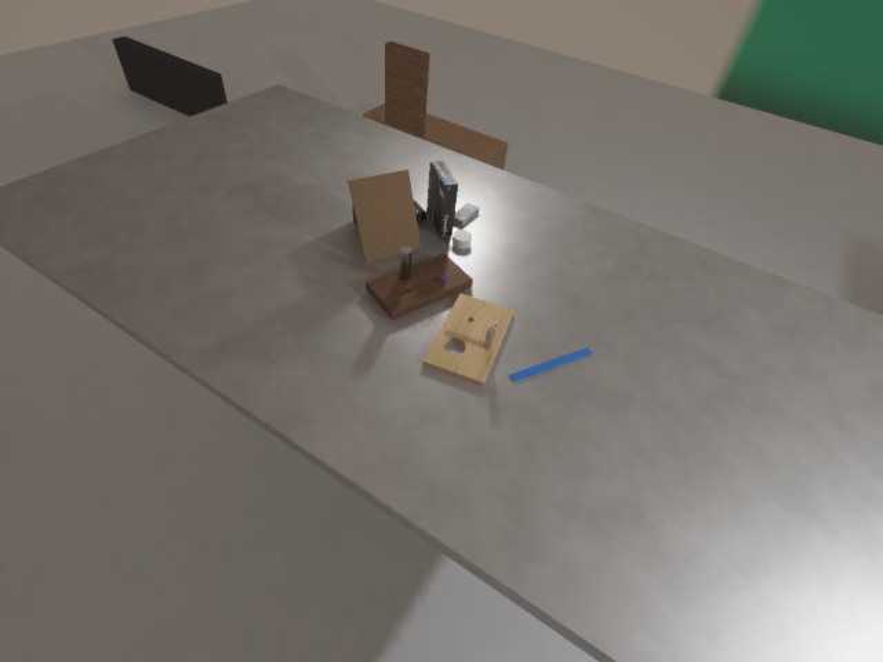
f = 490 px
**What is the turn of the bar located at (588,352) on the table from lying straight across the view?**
26 deg.

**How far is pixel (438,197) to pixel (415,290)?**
24 centimetres.

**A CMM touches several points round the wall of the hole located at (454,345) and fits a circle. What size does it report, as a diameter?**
4 centimetres.

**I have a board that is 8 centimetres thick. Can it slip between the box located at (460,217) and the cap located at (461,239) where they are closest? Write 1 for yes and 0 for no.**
0

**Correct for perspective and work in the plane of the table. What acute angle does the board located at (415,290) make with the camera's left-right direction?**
35 deg.

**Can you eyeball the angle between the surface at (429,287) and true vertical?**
89 deg.

